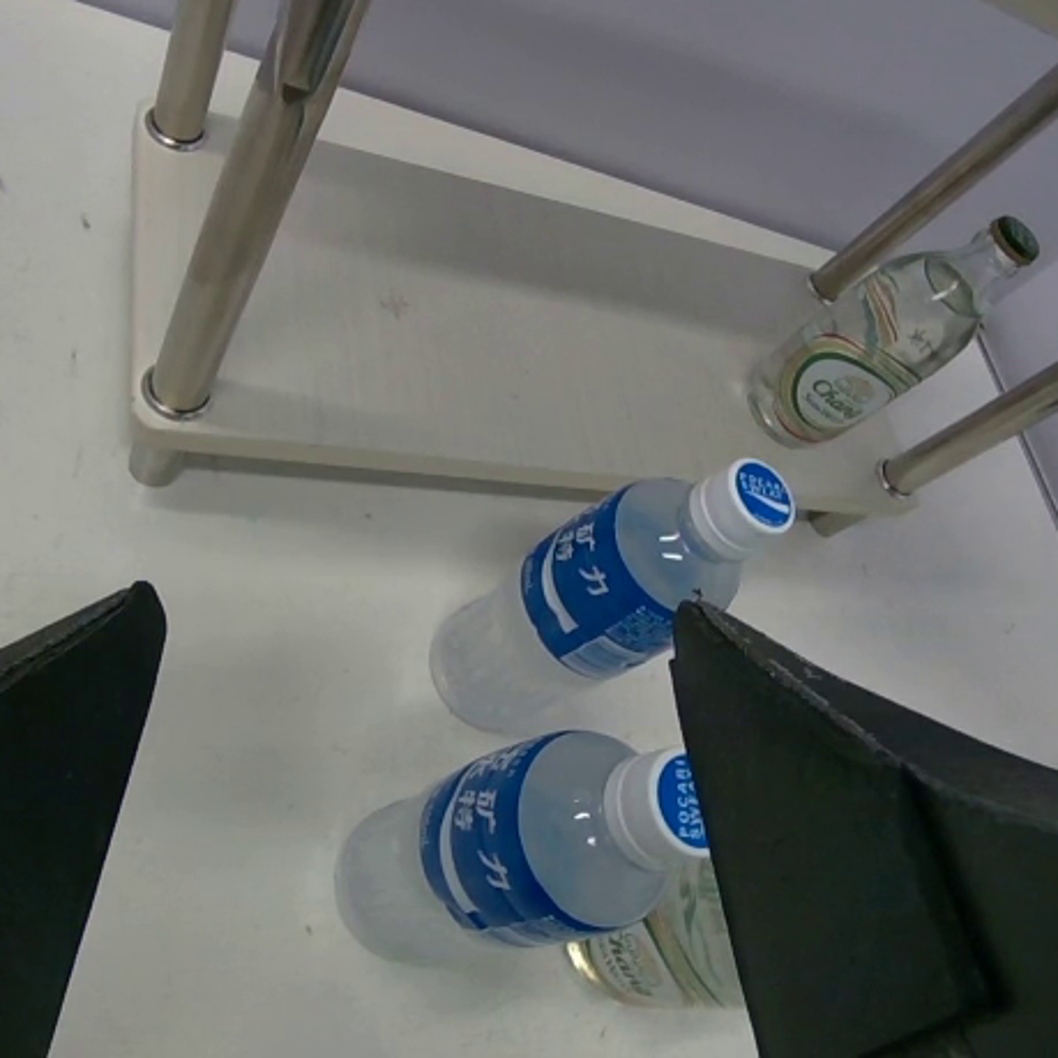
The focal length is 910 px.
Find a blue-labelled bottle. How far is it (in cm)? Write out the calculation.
Pixel: (552, 840)
Endpoints: (495, 752), (539, 943)
Size in pixels = √((539 - 495)² + (943 - 752)²) = 196 px
Actual size ≈ 6.0 cm
Depth = focal length × actual size / size in pixels = 910 × 6.0 / 196 = 27.9 cm
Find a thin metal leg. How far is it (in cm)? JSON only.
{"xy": [983, 160], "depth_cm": 54.3}
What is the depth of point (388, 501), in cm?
49.0
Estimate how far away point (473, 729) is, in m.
0.453
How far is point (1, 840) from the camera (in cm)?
9.9
